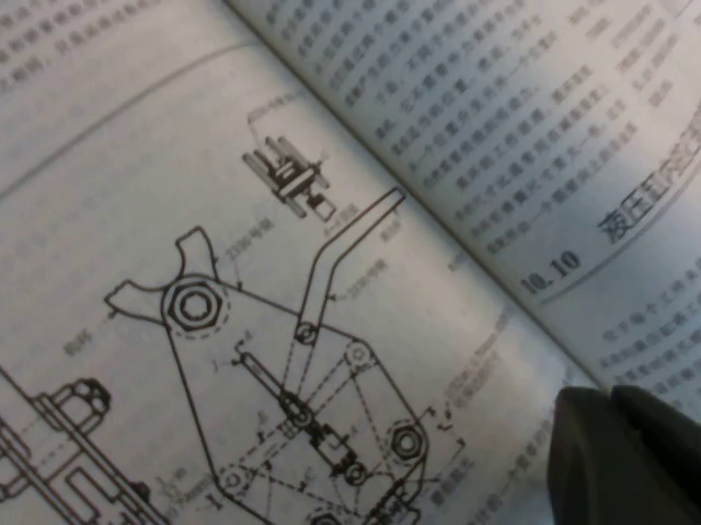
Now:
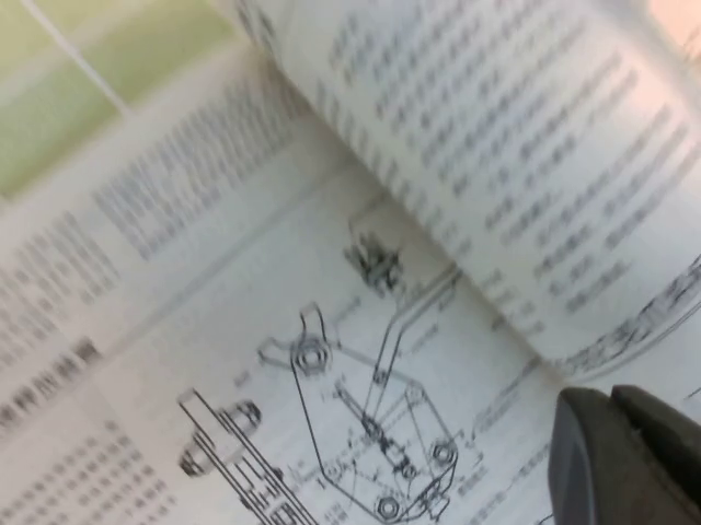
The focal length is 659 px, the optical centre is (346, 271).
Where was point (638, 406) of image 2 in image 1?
on the gripper
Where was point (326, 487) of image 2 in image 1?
[224, 506]
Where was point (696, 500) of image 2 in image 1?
on the gripper
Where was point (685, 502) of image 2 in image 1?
on the gripper
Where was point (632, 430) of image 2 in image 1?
on the gripper
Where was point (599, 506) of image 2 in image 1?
on the gripper
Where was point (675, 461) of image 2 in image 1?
on the gripper
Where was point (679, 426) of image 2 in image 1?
on the gripper
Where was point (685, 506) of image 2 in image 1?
on the gripper
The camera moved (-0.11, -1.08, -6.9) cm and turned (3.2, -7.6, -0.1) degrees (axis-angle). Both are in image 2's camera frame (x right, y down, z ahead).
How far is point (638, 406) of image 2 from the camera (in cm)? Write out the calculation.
In image 1: it moves with the camera, so can't triangulate
Estimated depth ≈ 10.1 cm
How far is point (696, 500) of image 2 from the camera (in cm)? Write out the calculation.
In image 1: it moves with the camera, so can't triangulate
Estimated depth ≈ 8.3 cm
